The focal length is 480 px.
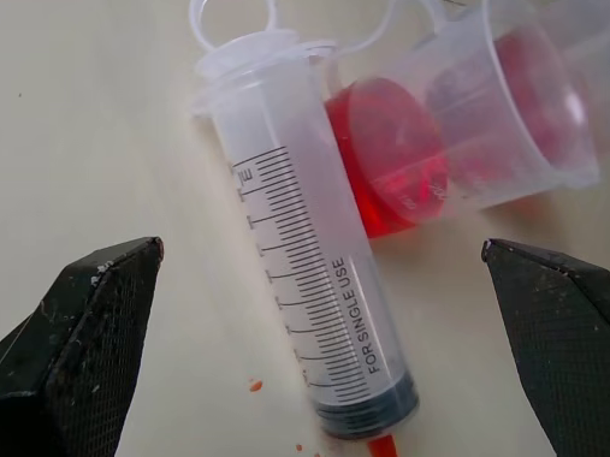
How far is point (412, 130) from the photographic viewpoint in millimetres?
175

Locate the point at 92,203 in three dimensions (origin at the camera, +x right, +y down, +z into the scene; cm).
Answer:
(-6.9, -0.8, 15.1)

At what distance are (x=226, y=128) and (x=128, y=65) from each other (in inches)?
1.78

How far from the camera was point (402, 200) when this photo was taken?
0.19 meters

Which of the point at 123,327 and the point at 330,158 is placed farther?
the point at 330,158

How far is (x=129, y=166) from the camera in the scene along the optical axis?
16.4 centimetres

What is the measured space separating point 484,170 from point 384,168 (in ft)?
0.12

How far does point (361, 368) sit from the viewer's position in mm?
173

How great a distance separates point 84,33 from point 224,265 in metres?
0.10

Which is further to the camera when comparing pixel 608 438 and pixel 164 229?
pixel 164 229

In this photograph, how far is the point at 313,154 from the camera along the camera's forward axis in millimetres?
173

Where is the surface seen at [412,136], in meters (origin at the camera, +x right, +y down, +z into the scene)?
(0.039, -0.034, 0.176)

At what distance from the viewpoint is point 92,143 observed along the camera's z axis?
157mm

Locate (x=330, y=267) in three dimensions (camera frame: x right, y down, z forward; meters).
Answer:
(0.009, 0.014, 0.172)

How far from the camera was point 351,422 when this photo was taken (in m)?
0.17

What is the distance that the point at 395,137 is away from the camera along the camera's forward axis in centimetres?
18.0

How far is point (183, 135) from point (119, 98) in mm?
27

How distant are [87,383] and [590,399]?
7.2cm

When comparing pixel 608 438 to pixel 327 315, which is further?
pixel 327 315

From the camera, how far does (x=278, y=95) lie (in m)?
0.17

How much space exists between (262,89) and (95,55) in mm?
62
